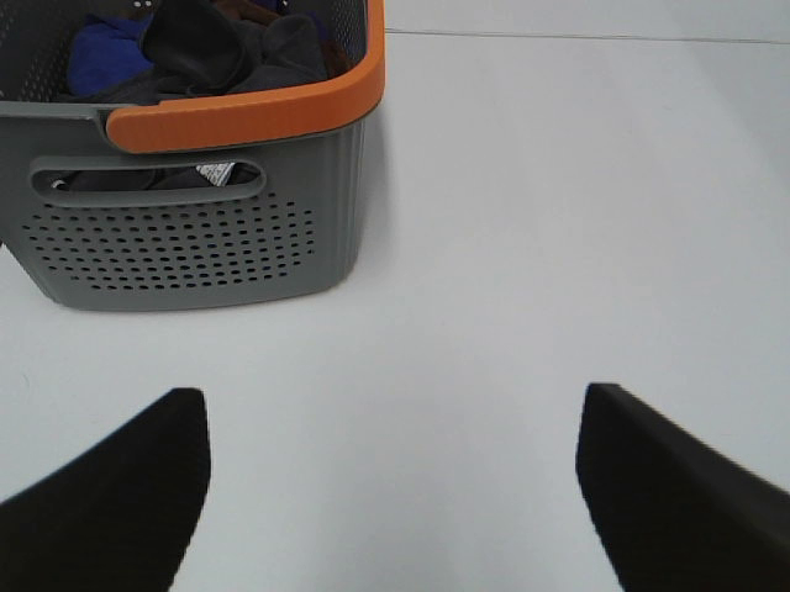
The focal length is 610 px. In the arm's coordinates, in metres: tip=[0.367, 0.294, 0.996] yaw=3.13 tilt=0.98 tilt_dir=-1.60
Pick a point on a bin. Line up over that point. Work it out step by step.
Bin: at (273, 237)
Going straight down, the gripper lands: below the picture
Gap right in the picture ≈ -0.067 m
Gap up in the picture ≈ 0.200 m
Picture right, in the arm's axes = (cos(yaw), sin(yaw)) = (cos(3.13), sin(3.13)) = (-1.000, 0.012)
Picture up, in the arm's axes = (-sin(yaw), cos(yaw)) = (-0.012, -1.000)
Move = gap right · picture right + gap up · picture up = -0.067 · (-1.000, 0.012) + 0.200 · (-0.012, -1.000) = (0.065, -0.201) m
Target = tip + move = (0.367, 0.294) + (0.065, -0.201) = (0.432, 0.093) m
Distance to move = √(0.065² + (-0.201)²) = 0.211 m
Already lined up (within 0.02 m)? 0.211 ≥ 0.02, so no
